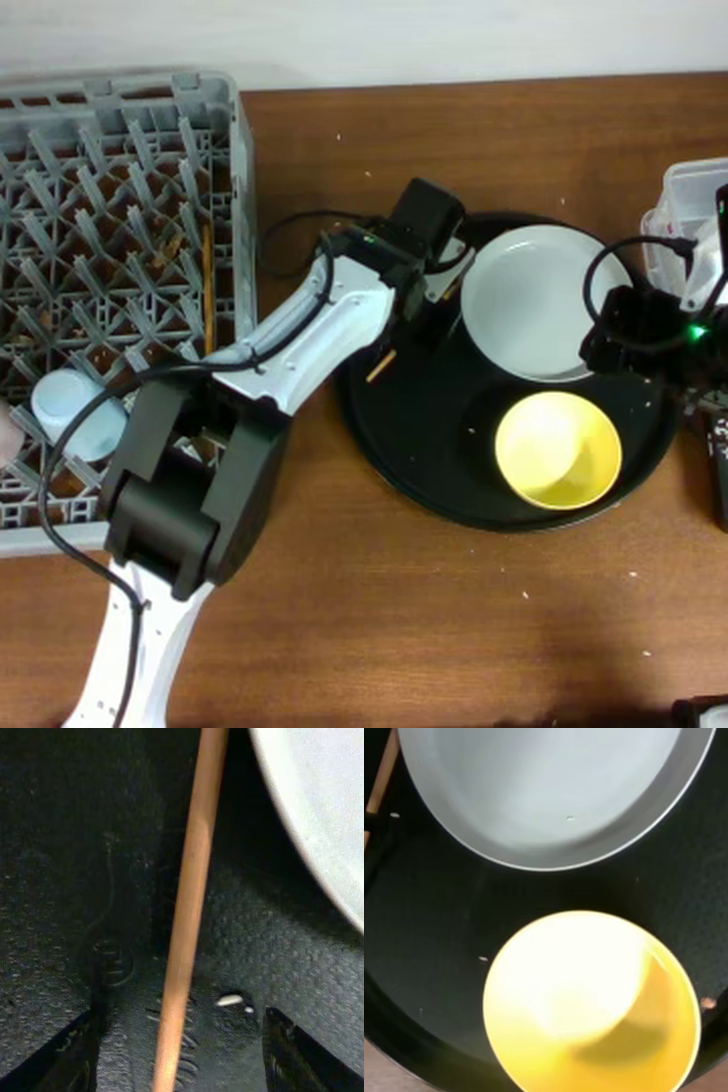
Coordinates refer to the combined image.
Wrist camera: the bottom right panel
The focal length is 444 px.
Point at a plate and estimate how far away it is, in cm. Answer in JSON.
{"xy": [555, 769], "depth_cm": 26.2}
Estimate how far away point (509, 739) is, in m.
0.266
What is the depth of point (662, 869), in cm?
25.7
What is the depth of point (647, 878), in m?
0.261
